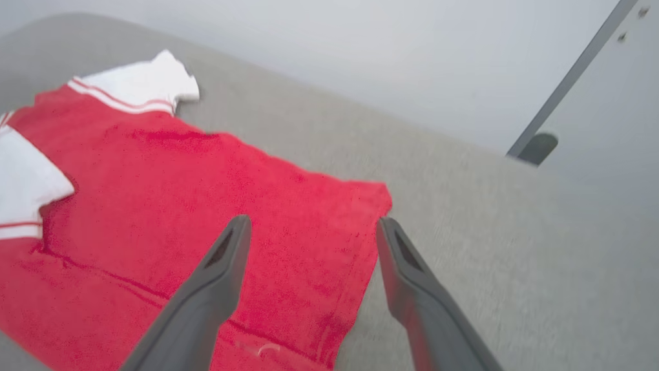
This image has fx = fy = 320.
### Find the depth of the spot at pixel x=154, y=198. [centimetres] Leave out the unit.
28.5

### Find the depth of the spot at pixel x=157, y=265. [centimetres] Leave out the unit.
25.0

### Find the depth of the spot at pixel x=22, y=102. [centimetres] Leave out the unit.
35.0

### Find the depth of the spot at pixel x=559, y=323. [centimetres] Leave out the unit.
26.2

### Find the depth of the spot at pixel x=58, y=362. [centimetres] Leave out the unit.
21.6

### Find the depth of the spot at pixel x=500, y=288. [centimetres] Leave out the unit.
27.3

